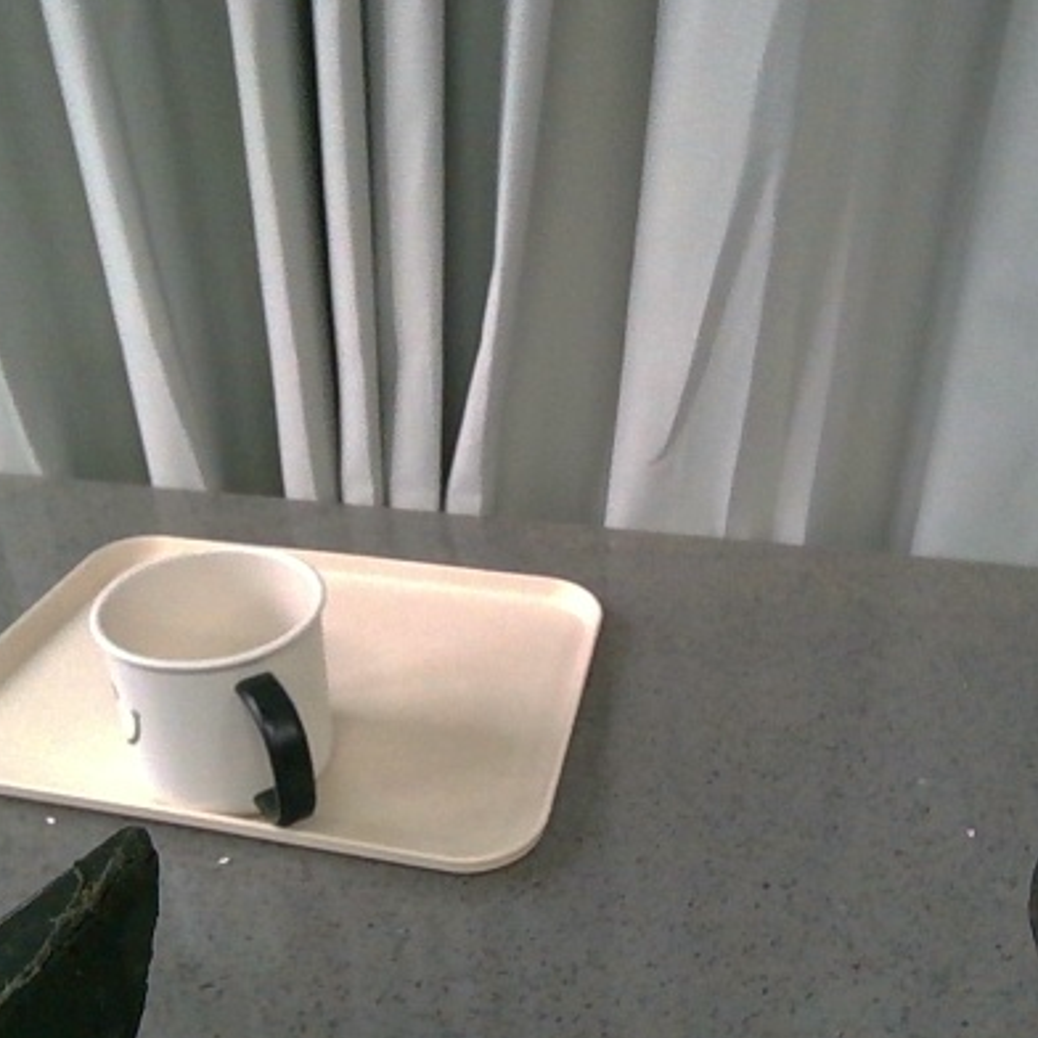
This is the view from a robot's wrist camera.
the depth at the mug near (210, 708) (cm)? Roughly 41.3 cm.
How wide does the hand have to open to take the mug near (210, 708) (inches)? Roughly 3.3 in.
